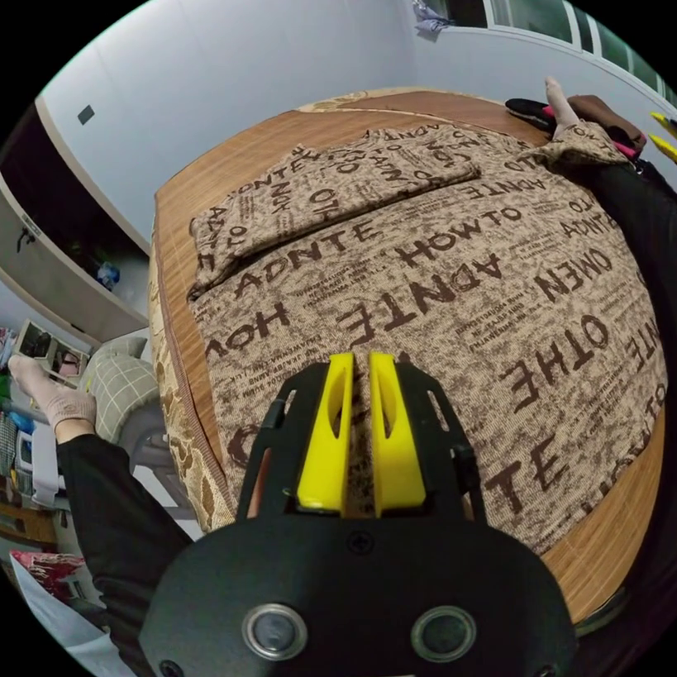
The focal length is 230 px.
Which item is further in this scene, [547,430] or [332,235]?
[332,235]

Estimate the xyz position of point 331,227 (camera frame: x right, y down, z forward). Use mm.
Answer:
(-12, -159, 317)

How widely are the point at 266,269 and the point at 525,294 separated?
0.318m

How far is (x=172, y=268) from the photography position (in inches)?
15.74

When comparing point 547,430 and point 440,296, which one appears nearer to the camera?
point 547,430

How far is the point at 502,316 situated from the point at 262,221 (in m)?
0.369

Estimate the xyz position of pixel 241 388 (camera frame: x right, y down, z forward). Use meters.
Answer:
(-0.099, 0.048, 0.223)

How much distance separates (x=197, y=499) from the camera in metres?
0.192

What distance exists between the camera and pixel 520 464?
0.132 m

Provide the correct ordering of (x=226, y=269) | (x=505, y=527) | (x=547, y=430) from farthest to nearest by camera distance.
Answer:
1. (x=226, y=269)
2. (x=547, y=430)
3. (x=505, y=527)

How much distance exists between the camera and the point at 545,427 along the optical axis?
13.9 centimetres

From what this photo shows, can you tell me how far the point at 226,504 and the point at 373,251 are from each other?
12.59 inches

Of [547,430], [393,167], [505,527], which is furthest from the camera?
[393,167]

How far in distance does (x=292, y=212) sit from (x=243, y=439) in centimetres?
32.8

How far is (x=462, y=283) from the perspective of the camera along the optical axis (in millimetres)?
224

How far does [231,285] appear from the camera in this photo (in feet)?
0.980

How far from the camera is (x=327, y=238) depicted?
0.306 metres

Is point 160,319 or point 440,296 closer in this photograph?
point 440,296

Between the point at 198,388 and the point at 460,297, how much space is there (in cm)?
30.7

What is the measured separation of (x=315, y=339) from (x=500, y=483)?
213 mm

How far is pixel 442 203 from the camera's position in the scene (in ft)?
0.968

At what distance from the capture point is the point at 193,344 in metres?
0.279

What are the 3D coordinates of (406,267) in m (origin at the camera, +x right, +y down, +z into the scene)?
(0.075, -0.082, 0.251)
